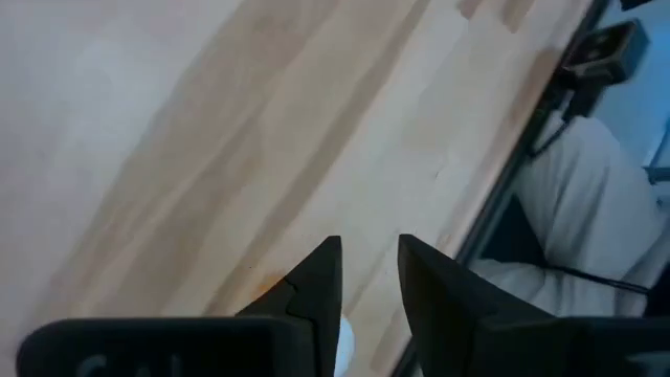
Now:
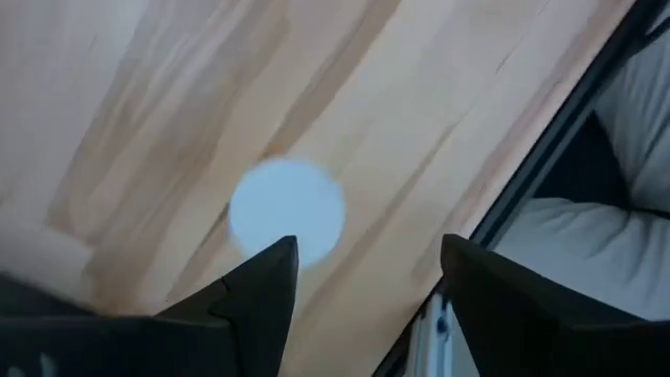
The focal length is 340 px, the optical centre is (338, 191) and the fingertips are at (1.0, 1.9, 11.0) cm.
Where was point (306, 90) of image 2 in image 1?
[277, 206]
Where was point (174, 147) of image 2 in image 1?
[157, 260]
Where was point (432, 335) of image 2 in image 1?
out of view
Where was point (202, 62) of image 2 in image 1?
[188, 184]
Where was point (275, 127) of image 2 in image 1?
[249, 240]
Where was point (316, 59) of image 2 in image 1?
[287, 178]
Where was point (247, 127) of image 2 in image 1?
[224, 242]
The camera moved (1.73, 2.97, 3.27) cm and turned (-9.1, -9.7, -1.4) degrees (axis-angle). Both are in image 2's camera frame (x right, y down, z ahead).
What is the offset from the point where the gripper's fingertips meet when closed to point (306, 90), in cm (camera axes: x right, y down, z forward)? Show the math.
Match in image 1: (277, 206)
Lens distortion: small
With the camera's turn undone = (277, 206) rotated by (9.1, 9.7, 1.4) degrees = (335, 151)
Shift in y = 151 − 90 = 61 px
Pixels from centre = 151 − 191 = -40 px
Depth = (focal length × move down − pixels from centre × move ahead) ÷ shift = (340 × 2.97 − (-40) × 3.27) ÷ 61 = (1009.8 − (-130.8)) ÷ 61 = 1140.6 ÷ 61 = 18.7 cm
Right of the camera = (x − centre x) × depth ÷ focal length = (306 − 338) × 18.7 ÷ 340 = -1.8 cm
Down from the camera = (y − centre y) × depth ÷ focal length = (90 − 191) × 18.7 ÷ 340 = -5.6 cm
From the fingertips = (right, down, depth) − fingertips = (-1.8, -5.6, 18.7) − (1.0, 1.9, 11.0) = (-2.8, -7.5, 7.7) cm
Would closing now pinch that exact spot? no
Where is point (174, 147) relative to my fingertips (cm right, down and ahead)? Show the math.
Match in image 1: (157, 260)
Lens distortion: small
With the camera's turn undone = (157, 260) rotated by (9.1, 9.7, 1.4) degrees = (227, 199)
Shift in x = 227 − 174 = 53 px
Pixels from centre = 227 − 338 = -111 px
Depth = (focal length × move right − pixels from centre × move ahead) ÷ shift = (340 × 1.73 − (-111) × 3.27) ÷ 53 = (588.2 − (-362.97)) ÷ 53 = 951.17 ÷ 53 = 17.9 cm
Right of the camera = (x − centre x) × depth ÷ focal length = (174 − 338) × 17.9 ÷ 340 = -8.6 cm
Down from the camera = (y − centre y) × depth ÷ focal length = (147 − 191) × 17.9 ÷ 340 = -2.3 cm
From the fingertips = (right, down, depth) − fingertips = (-8.6, -2.3, 17.9) − (1.0, 1.9, 11.0) = (-9.6, -4.2, 6.9) cm
Would closing now pinch that exact spot? no
